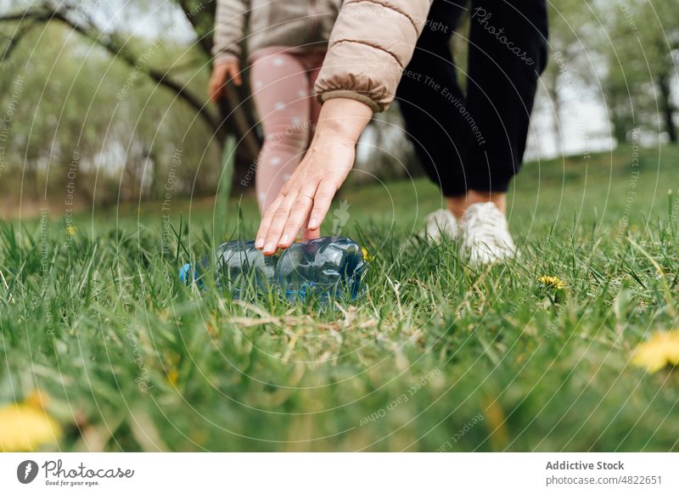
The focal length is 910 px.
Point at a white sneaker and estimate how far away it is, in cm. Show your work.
Pixel: (485, 234)
Endpoints: (477, 204), (494, 261)
Size in pixels = sqrt((494 - 477)**2 + (261 - 204)**2) = 59 px
Actual size ~ 9.8 cm
Depth = focal length * actual size / size in pixels = 910 * 9.8 / 59 = 151.2 cm
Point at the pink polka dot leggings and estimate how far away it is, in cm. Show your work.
Pixel: (283, 114)
Endpoints: (262, 210), (289, 53)
Size in pixels = sqrt((289 - 262)**2 + (210 - 53)**2) = 159 px
Actual size ~ 28.8 cm
Depth = focal length * actual size / size in pixels = 910 * 28.8 / 159 = 164.8 cm
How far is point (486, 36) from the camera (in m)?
1.581
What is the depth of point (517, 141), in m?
1.619
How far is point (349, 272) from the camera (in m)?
1.284
